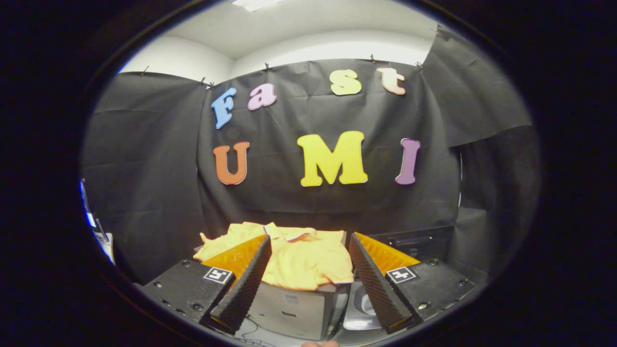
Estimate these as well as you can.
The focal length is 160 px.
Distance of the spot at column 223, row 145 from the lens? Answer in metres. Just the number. 0.923
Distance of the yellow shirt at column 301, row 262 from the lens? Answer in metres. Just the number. 0.268
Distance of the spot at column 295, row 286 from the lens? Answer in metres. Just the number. 0.193
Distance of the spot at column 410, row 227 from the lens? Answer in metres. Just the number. 0.719
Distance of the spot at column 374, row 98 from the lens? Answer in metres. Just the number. 0.736
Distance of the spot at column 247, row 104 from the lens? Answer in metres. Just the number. 0.893
